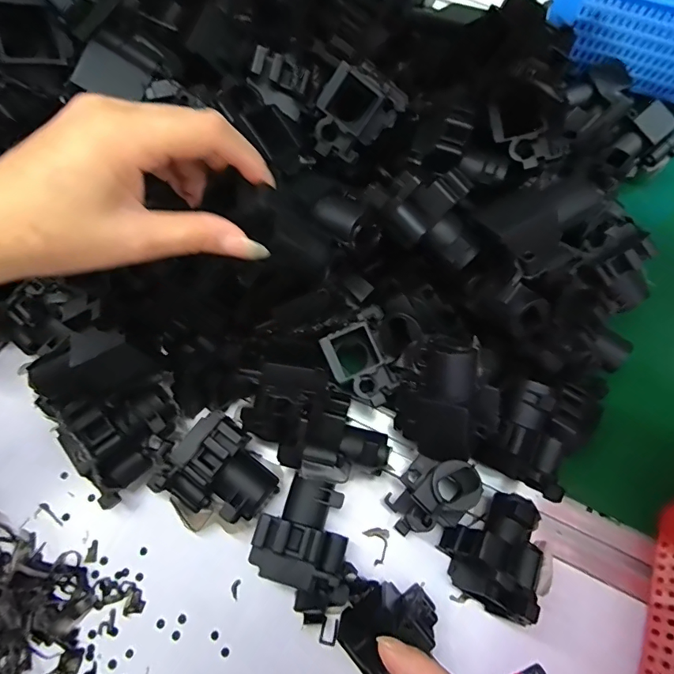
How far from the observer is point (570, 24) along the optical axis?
0.44 m

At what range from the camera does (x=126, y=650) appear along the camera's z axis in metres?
0.29

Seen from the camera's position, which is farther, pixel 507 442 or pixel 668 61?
pixel 668 61

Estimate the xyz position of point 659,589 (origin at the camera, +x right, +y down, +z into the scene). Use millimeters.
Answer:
(211, 165, 287)

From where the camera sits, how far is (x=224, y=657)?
0.952ft

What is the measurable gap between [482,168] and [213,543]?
31.9 centimetres

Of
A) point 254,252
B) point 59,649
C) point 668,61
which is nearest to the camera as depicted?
point 254,252

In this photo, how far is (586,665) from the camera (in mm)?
286

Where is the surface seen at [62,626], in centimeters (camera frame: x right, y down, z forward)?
(-17.7, 18.6, 29.3)

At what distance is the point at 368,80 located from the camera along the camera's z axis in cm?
28.7

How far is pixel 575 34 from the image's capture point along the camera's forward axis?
0.44m

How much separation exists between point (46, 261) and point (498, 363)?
0.29 m

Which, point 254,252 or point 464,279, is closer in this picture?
point 254,252

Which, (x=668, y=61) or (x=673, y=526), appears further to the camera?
(x=668, y=61)

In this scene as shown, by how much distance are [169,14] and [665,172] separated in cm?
55.7

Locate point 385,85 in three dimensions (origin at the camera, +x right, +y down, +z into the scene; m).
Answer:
(0.034, -0.173, 0.295)

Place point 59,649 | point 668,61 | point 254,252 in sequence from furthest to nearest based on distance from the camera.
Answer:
point 668,61, point 59,649, point 254,252

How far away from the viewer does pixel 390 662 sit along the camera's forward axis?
17.9 cm

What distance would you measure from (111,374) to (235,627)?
7.27 inches

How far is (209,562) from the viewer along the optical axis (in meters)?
0.31

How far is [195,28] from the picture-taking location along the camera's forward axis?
11.90 inches

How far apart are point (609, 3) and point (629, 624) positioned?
0.53m

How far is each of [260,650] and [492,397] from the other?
0.22 metres
